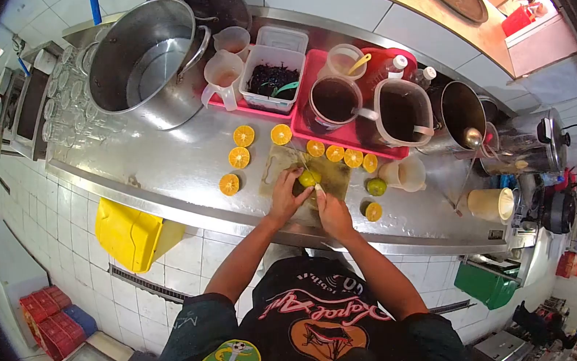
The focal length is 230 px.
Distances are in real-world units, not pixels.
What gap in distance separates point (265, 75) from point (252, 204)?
1.182 feet

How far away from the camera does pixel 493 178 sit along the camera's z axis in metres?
0.662

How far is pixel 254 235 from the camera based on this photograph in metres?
0.521

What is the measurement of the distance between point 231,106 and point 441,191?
0.736 m

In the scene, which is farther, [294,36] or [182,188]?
[182,188]

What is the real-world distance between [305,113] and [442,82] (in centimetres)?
45.2

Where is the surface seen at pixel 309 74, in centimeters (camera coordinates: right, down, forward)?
(5.5, -29.4, 57.5)

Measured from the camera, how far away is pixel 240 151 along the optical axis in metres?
0.597

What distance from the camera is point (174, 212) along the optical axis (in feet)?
1.993

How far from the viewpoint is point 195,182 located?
616 mm

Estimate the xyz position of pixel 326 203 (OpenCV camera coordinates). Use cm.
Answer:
(9.3, 5.8, 55.2)

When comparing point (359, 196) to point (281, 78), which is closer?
point (281, 78)

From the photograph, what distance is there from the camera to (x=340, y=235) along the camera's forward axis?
0.487 m

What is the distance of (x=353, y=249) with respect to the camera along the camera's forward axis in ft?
1.539

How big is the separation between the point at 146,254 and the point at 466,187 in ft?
4.647

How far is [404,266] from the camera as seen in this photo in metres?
1.504

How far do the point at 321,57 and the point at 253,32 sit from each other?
0.681 feet

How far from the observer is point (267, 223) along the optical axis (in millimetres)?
550

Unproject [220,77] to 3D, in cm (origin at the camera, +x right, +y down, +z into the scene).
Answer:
(-18.8, -27.5, 54.0)

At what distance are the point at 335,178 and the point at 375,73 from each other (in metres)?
0.320
